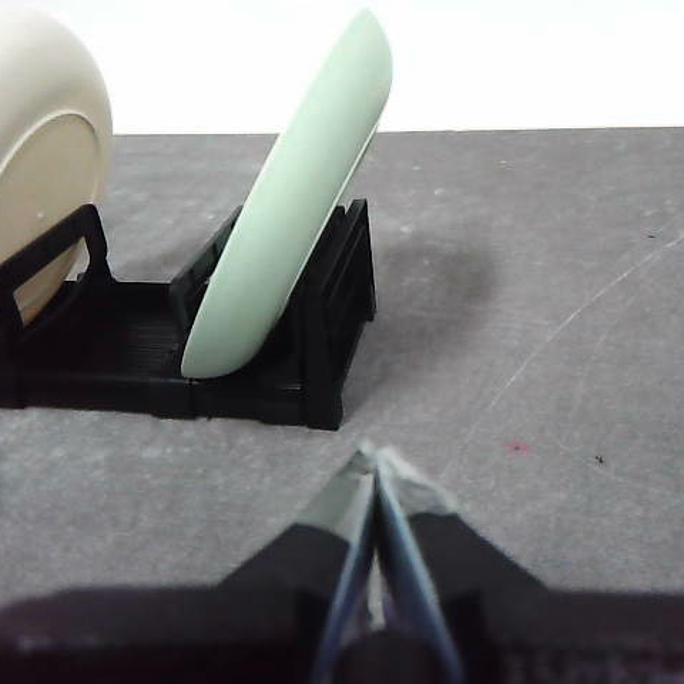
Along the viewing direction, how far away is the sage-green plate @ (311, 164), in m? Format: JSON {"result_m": 0.240}
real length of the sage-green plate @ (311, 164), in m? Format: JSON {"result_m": 0.172}
